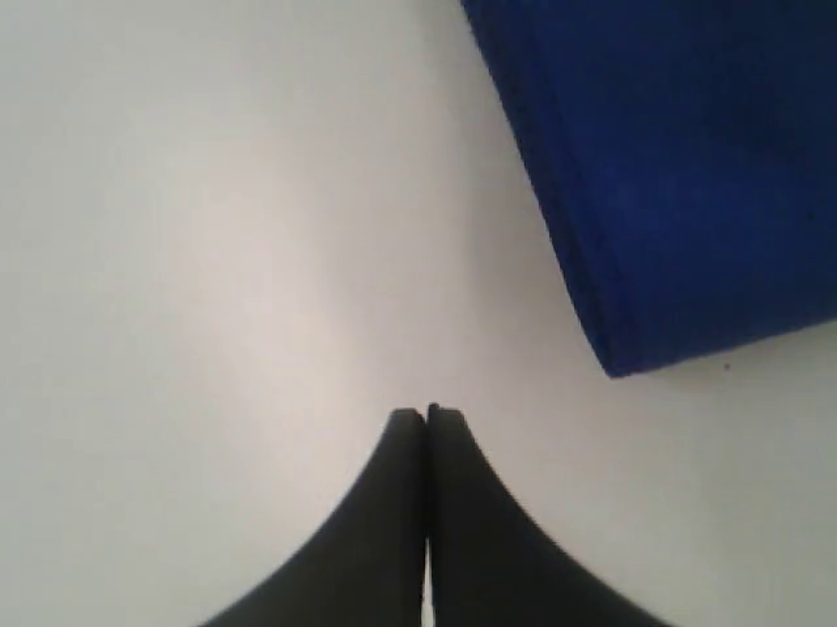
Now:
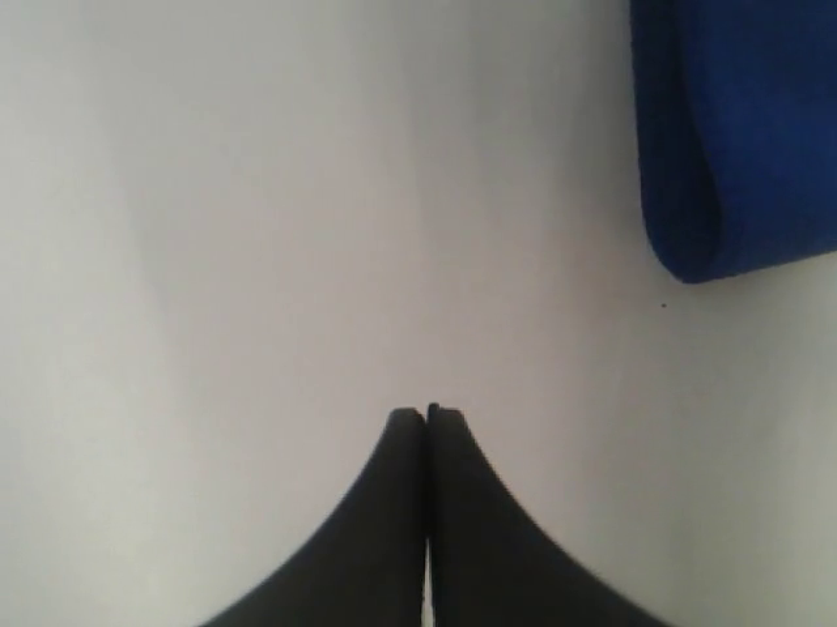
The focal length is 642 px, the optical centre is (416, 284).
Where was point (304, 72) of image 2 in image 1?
[311, 182]
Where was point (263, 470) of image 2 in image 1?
hidden
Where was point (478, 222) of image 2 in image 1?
[504, 294]
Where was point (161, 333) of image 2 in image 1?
[226, 428]
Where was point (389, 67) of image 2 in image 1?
[388, 161]
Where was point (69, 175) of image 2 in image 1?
[139, 302]
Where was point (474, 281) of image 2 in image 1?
[511, 354]
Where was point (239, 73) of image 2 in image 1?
[257, 194]
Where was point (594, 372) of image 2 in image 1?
[674, 442]
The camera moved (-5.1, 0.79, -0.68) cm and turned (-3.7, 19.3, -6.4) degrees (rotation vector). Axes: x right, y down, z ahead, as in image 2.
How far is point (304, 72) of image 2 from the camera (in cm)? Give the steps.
In image 1: (311, 182)
Lens distortion: small
With the camera's turn undone = (311, 182) rotated by (3.7, -19.3, 6.4) degrees = (80, 98)
Shift in x = 80 - 304 = -224 px
Pixels from centre = 80 - 416 = -336 px
Depth = (focal length · move right - pixels from centre · move ahead) / shift = (642 · (-5.1) - (-336) · (-0.68)) / (-224) = (-3274.2 - 228.48) / (-224) = -3502.68 / (-224) = 15.6 cm
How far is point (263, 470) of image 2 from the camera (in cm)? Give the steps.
In image 1: hidden, so can't triangulate
Estimated depth ≈ 17.9 cm
